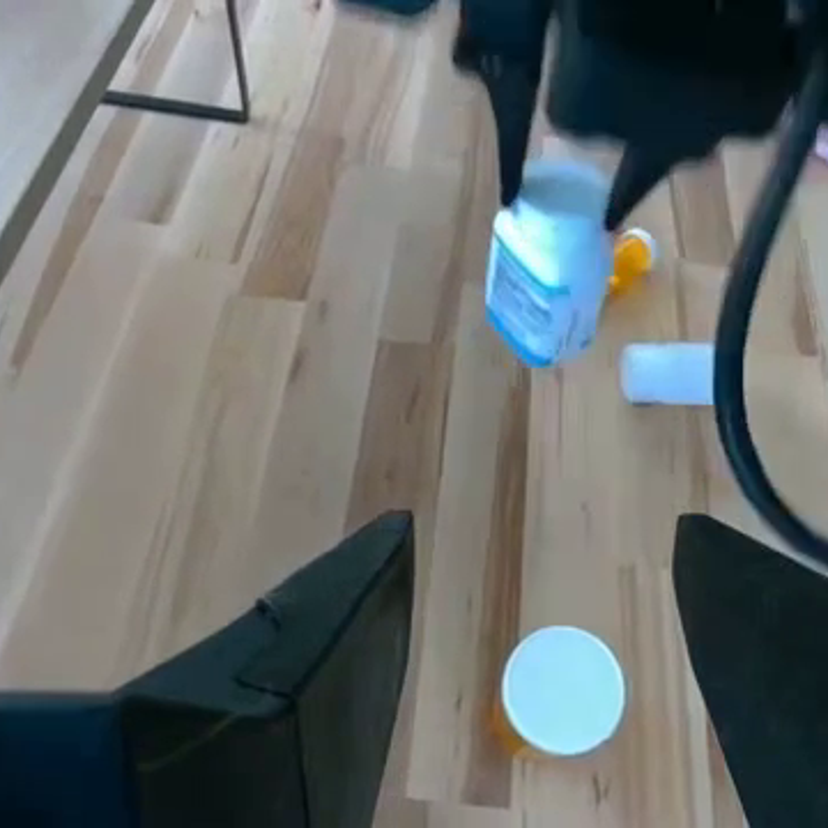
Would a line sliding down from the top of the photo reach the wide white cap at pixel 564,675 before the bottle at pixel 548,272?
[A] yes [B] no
[B] no
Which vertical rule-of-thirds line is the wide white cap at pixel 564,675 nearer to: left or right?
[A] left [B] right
[B] right
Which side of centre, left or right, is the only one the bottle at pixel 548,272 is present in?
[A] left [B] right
[B] right
